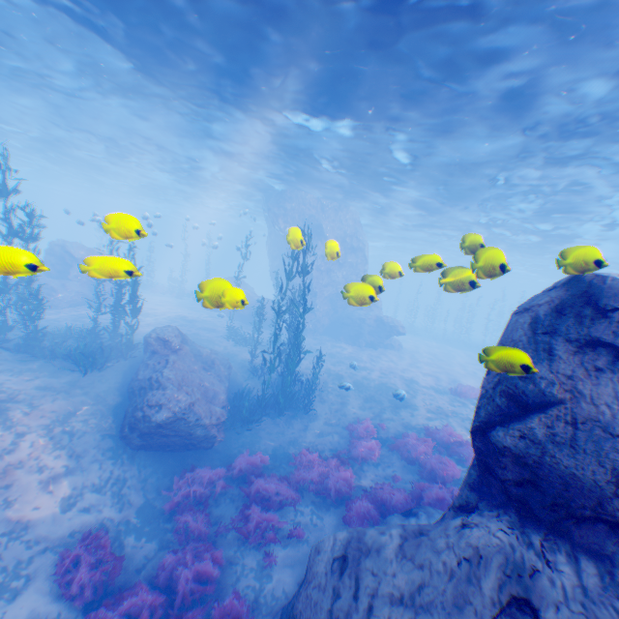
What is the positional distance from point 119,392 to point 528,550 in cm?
1321

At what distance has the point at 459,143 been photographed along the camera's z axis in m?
14.2

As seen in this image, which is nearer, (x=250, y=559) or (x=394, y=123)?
(x=250, y=559)

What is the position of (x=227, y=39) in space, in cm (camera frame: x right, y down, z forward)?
(-272, -901, 1031)

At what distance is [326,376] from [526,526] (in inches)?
579

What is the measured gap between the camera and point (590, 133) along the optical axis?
11.7m

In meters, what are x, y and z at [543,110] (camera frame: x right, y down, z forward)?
(8.20, -6.98, 10.87)

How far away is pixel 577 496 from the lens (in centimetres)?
400

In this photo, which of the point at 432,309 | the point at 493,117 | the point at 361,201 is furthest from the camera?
the point at 432,309

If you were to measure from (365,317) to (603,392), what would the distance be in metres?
24.2

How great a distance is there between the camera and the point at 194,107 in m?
15.7

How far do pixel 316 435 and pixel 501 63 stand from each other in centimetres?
1466

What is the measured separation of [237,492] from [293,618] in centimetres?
514

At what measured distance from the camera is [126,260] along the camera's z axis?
15.7 ft

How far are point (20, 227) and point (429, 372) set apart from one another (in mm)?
24763

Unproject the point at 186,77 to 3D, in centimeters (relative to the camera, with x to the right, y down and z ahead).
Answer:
(-522, -981, 1310)

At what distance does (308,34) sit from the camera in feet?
31.0

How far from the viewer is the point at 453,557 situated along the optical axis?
428cm

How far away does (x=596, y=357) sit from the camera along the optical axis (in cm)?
440

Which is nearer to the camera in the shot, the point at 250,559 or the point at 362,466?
the point at 250,559

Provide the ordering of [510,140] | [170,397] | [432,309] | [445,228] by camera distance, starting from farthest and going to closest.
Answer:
1. [432,309]
2. [445,228]
3. [510,140]
4. [170,397]

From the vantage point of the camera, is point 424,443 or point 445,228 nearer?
point 424,443

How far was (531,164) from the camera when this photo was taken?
587 inches
